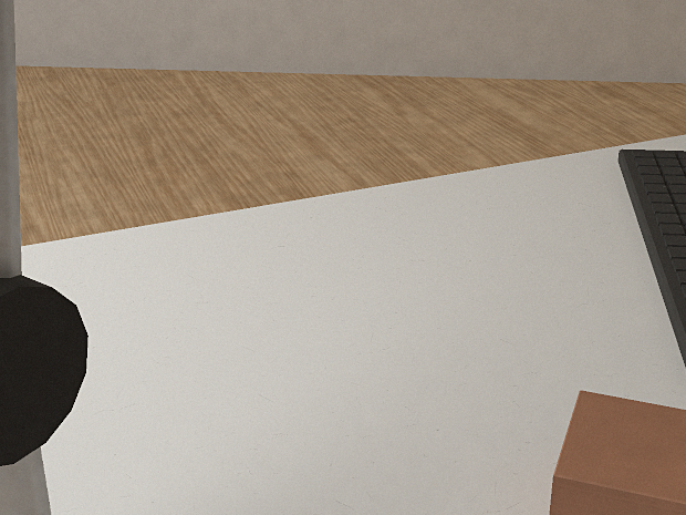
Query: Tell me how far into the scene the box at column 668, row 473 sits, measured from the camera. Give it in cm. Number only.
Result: 51.8
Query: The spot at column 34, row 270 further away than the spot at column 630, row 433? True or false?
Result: True.
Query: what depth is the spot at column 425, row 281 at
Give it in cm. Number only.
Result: 77.7
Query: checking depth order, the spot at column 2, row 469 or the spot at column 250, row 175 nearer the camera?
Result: spot at column 2, row 469
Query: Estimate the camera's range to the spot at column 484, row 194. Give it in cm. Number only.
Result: 91.2
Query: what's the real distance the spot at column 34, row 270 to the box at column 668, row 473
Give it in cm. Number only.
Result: 47.8
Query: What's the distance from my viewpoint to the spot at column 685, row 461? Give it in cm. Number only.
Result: 52.6
